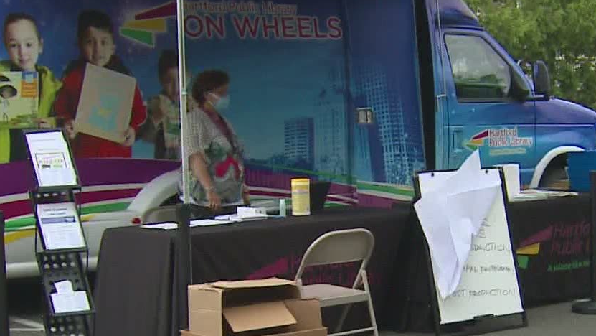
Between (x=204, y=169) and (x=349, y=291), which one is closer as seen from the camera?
(x=349, y=291)

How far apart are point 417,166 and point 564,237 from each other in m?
2.39

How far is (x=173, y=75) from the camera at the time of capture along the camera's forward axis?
1059 cm

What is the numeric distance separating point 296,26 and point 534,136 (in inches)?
119

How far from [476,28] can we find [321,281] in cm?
446

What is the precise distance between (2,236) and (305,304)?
5.78 ft

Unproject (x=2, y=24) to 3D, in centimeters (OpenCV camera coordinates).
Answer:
(-217, -105, 970)

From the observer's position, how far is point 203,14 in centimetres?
1079

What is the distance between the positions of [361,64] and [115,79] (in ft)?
8.27

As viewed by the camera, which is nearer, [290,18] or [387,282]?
[387,282]

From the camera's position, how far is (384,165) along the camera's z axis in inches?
471

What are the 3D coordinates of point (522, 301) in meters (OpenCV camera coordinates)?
(1.69, 1.01, 9.45)

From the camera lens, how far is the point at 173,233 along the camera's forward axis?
8.07 metres

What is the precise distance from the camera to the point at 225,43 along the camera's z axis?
35.9 feet

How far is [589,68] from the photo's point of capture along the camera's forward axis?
63.1 ft

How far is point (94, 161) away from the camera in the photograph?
1016 centimetres

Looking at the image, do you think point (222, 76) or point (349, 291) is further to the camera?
point (222, 76)

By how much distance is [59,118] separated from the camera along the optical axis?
998 centimetres

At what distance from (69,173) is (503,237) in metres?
3.22

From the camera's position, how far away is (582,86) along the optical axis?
1922 centimetres

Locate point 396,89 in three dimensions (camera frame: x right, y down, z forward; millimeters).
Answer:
(925, -739, 11978)
